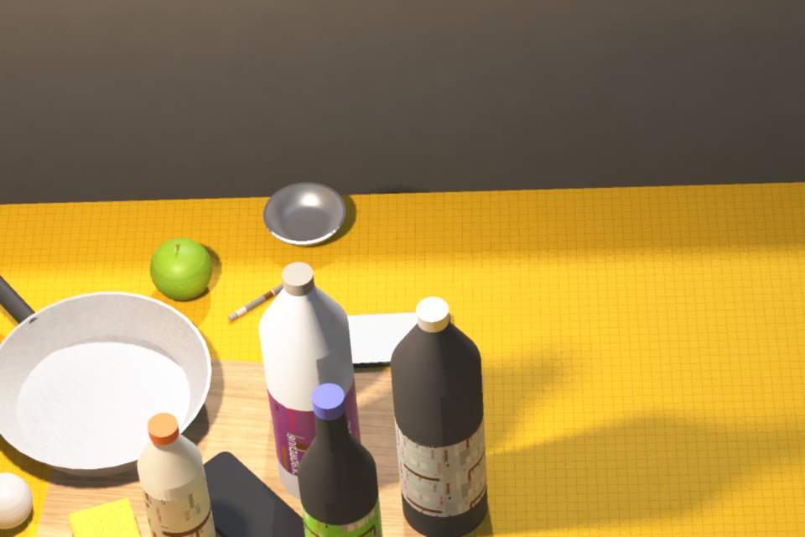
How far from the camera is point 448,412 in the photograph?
2.614 metres

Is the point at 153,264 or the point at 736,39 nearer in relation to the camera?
the point at 153,264

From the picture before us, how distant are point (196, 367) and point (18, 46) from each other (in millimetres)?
539

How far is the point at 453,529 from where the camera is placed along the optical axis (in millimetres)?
2758

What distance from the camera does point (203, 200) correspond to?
10.162 feet

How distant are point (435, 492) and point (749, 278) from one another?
1.601ft

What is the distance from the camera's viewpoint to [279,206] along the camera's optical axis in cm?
306.7

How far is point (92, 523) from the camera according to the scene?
2.757 metres

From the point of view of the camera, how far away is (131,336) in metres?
2.963

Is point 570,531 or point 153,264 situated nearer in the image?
point 570,531

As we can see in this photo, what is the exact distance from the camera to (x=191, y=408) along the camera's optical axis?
2.879 metres

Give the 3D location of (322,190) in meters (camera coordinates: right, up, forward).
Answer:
(-0.090, 0.088, 3.069)

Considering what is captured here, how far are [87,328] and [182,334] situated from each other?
11.2cm

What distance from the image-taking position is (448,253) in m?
3.025

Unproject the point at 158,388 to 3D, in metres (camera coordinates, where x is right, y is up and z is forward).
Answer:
(-0.261, -0.128, 2.914)

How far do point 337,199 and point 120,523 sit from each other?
498 millimetres

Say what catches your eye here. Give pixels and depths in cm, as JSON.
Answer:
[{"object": "pan", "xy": [96, 377], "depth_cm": 292.8}, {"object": "bowl", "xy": [304, 214], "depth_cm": 306.9}]

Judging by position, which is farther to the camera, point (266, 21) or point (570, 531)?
point (266, 21)
